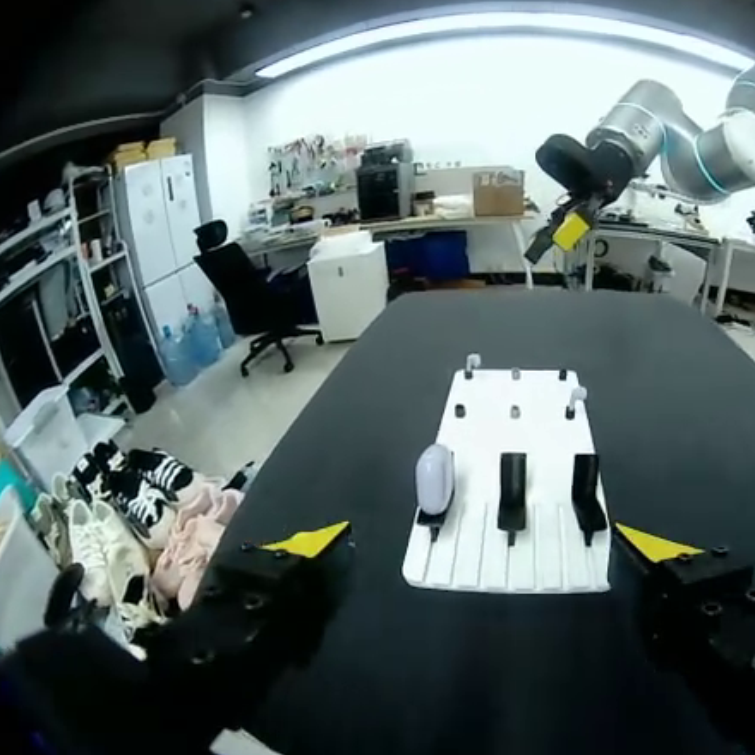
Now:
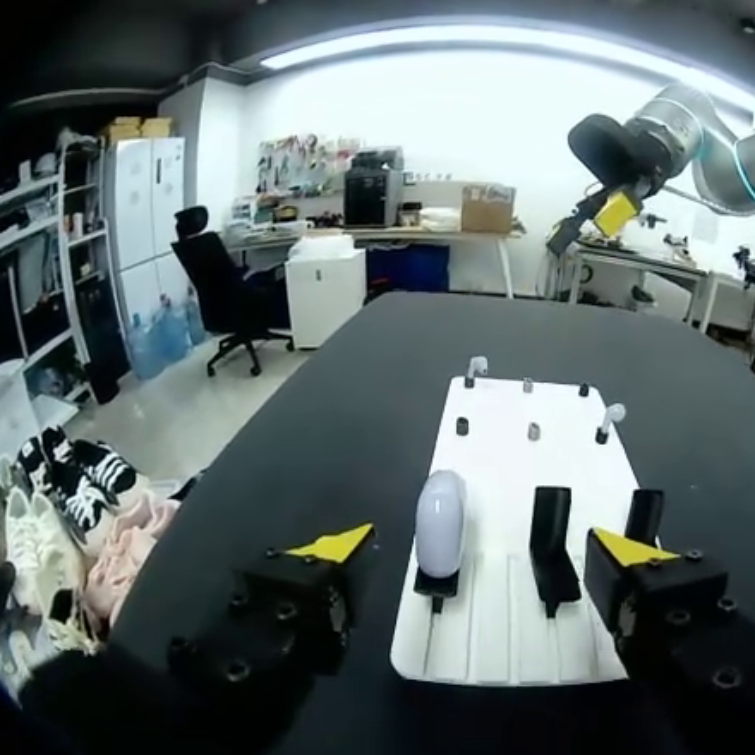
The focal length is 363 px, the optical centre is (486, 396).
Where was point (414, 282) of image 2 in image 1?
[434, 269]
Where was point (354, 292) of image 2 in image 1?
[376, 284]
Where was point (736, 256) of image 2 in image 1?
[750, 221]
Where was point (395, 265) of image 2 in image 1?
[414, 253]
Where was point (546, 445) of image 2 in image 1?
[524, 422]
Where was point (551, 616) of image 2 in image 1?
[512, 544]
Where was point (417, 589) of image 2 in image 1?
[419, 522]
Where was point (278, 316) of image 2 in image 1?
[306, 313]
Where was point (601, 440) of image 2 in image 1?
[569, 416]
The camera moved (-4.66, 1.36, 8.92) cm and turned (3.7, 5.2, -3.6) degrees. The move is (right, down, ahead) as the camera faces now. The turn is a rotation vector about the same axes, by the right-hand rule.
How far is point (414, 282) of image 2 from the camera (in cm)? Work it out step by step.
In image 1: (434, 269)
Lens distortion: small
Without the rotation = (434, 269) rotated by (-3.7, -5.2, 3.6) degrees = (409, 289)
Shift in y = 289 − 282 = 7 px, too small to triangulate
Estimated depth ≈ 275.6 cm
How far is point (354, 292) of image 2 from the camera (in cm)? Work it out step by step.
In image 1: (376, 284)
Lens distortion: too large to triangulate
Estimated depth ≈ 209.1 cm
